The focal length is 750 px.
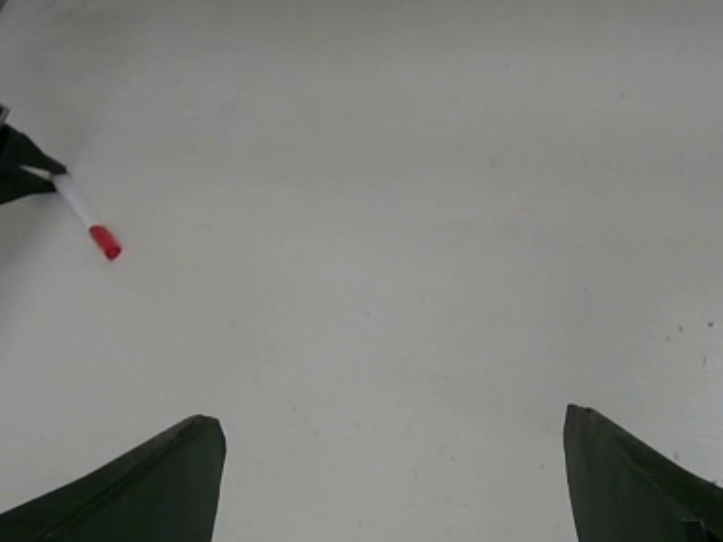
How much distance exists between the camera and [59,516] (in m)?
0.093

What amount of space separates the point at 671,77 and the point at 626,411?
0.595ft

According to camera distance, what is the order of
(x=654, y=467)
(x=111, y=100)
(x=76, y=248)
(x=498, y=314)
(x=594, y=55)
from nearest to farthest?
(x=654, y=467) < (x=498, y=314) < (x=594, y=55) < (x=76, y=248) < (x=111, y=100)

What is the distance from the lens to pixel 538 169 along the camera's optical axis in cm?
40.3

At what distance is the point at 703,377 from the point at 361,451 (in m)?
0.172

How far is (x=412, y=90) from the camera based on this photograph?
1.548 feet

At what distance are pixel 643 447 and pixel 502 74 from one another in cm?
36.1

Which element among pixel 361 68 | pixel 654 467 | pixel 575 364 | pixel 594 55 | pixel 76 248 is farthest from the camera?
pixel 76 248

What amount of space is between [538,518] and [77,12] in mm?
627

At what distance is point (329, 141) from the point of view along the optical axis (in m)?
0.489

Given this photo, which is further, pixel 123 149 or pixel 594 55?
pixel 123 149

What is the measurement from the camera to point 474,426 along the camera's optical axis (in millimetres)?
358

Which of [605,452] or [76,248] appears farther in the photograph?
[76,248]

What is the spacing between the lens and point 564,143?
40.1cm

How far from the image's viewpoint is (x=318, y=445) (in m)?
0.397

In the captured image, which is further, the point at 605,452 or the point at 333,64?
the point at 333,64

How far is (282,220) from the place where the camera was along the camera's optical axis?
1.575 feet

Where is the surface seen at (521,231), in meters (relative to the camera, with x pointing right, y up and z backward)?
(0.085, 0.021, -0.391)

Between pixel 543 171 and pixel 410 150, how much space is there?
0.288 feet

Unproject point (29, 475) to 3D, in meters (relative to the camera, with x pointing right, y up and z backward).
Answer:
(-0.219, -0.135, -0.495)

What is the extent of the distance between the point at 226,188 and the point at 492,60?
0.643ft

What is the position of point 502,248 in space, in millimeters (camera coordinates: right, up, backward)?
(75, 12, -393)

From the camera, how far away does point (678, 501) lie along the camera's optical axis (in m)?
0.089
